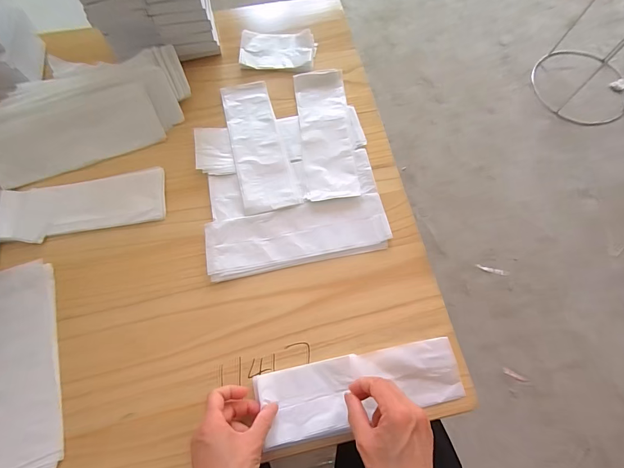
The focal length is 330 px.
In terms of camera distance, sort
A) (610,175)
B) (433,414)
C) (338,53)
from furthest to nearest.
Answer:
(610,175) → (338,53) → (433,414)

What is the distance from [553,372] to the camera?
855 millimetres

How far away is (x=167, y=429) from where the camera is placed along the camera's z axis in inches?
15.43

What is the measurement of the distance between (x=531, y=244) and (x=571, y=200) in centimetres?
21.9

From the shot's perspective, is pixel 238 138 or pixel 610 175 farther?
pixel 610 175

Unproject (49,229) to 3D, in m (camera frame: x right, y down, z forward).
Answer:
(-0.368, -0.006, 0.459)

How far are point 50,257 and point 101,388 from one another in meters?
0.192

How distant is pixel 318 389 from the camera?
40.3cm

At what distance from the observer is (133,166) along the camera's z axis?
507 millimetres

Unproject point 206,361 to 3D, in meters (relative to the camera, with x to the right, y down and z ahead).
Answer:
(-0.135, 0.164, 0.420)

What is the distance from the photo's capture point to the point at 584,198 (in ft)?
3.302

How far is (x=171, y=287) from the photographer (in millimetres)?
456

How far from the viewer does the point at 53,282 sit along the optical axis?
0.446 meters

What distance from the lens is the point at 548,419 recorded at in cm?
81.2

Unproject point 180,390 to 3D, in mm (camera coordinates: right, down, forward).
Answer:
(-164, 194, 408)

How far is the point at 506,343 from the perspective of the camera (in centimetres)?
88.0

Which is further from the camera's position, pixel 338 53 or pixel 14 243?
pixel 338 53

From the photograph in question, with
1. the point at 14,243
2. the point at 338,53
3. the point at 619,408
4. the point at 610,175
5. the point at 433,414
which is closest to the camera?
the point at 433,414

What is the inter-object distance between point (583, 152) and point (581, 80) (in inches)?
10.00

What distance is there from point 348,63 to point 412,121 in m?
0.565

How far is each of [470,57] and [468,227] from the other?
0.651m

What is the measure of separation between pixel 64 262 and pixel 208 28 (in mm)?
424

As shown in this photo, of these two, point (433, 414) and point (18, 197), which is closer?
point (433, 414)
